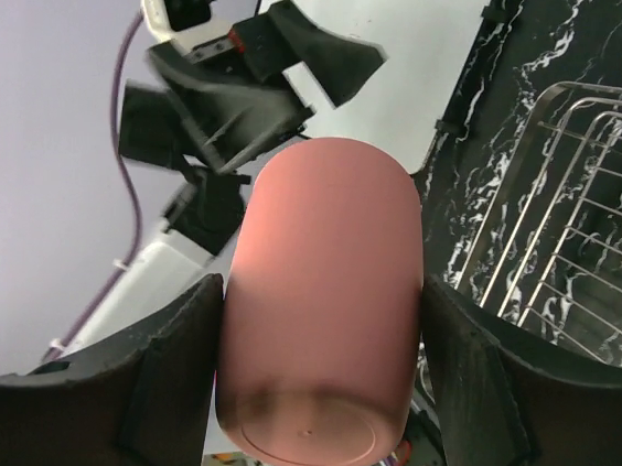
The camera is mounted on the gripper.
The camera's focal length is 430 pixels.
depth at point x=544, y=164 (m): 0.454
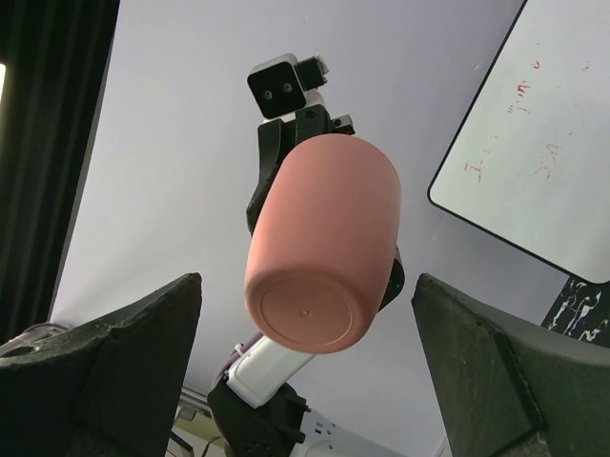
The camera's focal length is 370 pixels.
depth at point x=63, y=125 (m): 2.041
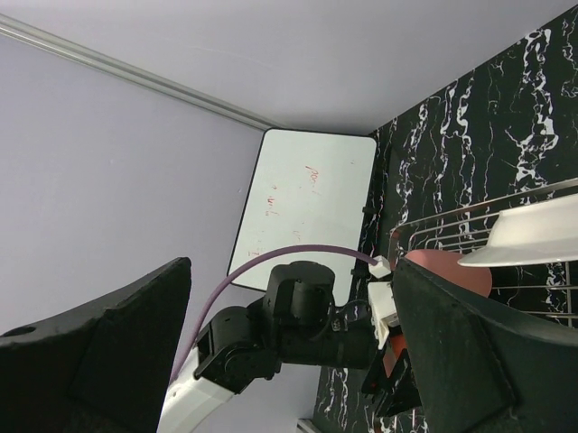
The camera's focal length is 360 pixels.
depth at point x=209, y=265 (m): 0.855
